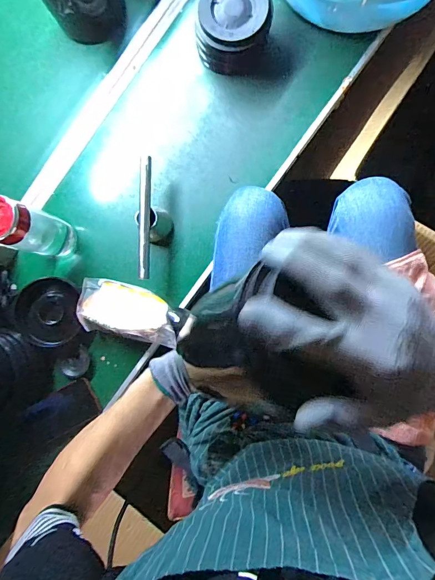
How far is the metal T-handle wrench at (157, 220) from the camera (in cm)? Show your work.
Edges: (143, 156), (147, 279)
Actual span across the line of sight ≈ 20.8 cm
Apparent span = sqrt((147 - 143)^2 + (279 - 156)^2) = 123 px
Focal length ≈ 360 px
Depth = focal length * actual span / apparent span = 360 * 20.8 / 123 = 60.9 cm
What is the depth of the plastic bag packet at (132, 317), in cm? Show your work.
Edges: (76, 312), (174, 333)
Actual span across the line of sight ≈ 17.0 cm
Apparent span = sqrt((174 - 76)^2 + (333 - 312)^2) = 100 px
Depth = focal length * actual span / apparent span = 360 * 17.0 / 100 = 61.2 cm
